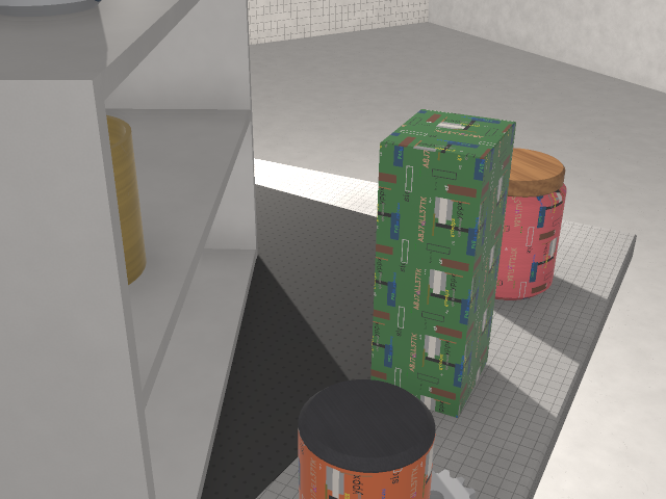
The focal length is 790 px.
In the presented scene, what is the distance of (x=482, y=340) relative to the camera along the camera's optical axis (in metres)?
0.59

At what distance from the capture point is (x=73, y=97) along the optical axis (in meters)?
0.27

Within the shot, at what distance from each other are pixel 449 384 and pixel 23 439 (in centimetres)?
30.5

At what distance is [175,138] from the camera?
0.64 meters

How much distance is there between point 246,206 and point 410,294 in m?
0.26

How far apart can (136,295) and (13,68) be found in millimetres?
162

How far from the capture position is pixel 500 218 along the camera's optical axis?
0.55 m

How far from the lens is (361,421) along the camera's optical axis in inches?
14.77

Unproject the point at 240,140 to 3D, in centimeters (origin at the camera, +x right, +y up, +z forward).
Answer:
(-7.6, 9.0, 64.8)

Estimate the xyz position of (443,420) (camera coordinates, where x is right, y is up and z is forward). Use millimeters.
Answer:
(79, -122, 564)

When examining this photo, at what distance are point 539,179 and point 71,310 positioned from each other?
1.484ft

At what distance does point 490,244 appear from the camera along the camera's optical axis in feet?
1.78

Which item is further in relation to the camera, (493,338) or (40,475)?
(493,338)

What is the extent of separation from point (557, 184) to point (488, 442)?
238mm

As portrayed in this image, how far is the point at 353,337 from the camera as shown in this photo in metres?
0.65

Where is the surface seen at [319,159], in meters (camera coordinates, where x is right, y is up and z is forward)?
(-0.047, 0.319, 2.789)

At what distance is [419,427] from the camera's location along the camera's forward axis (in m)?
0.37

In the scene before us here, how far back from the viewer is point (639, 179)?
2.64 meters

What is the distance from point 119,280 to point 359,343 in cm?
36.6
